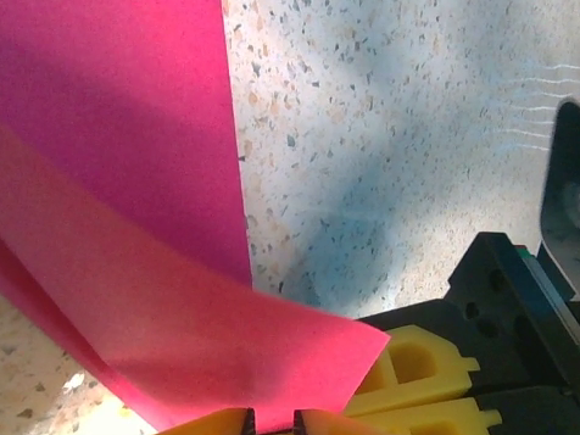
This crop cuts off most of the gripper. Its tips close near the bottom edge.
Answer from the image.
What is the forward (approach-axis) distance from the jaw tips to the paper at <98, 112>?

1.5 cm

How much should the claw move across and up or down to aim at the paper at <98, 112>?
(a) 3.1 cm left and 5.8 cm down
(b) 3.1 cm right and 5.8 cm down
(c) 3.1 cm left and 5.8 cm up
(d) 3.1 cm right and 5.8 cm up

c

